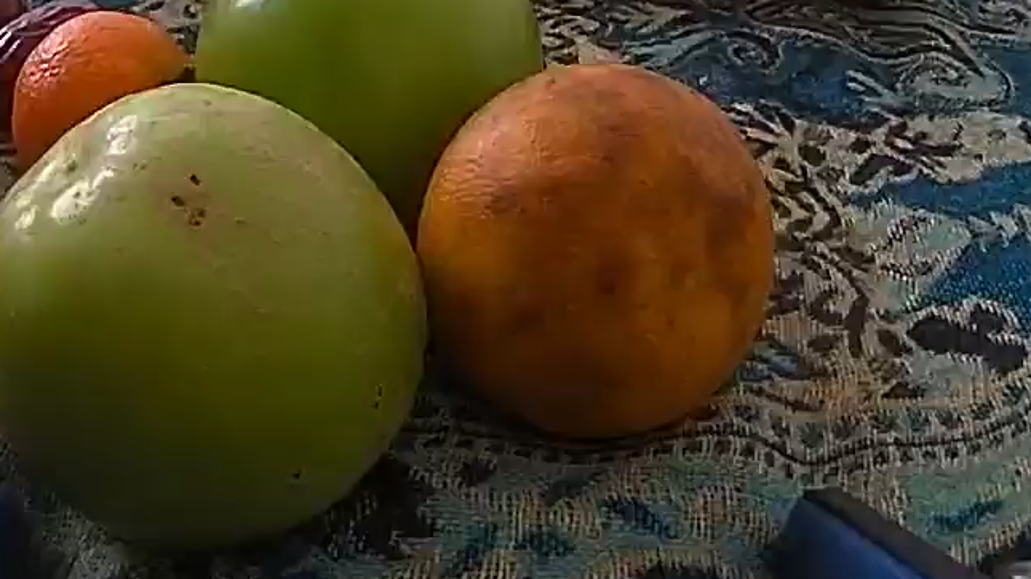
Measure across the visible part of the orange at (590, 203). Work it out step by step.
True size ≈ 4.9 cm
Edges: (579, 64), (610, 437)
Size in the image = √((610 − 579)² + (437 − 64)²) = 374 px
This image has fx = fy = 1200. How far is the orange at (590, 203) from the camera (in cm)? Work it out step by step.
Distance from the camera = focal length × true size ÷ size in the image = 1200 × 4.9 ÷ 374 = 15.7 cm
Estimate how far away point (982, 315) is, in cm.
18.2
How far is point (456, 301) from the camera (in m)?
0.154
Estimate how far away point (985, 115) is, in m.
0.234
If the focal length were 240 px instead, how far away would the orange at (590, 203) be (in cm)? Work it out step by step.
Distance from the camera = focal length × true size ÷ size in the image = 240 × 4.9 ÷ 374 = 3.1 cm
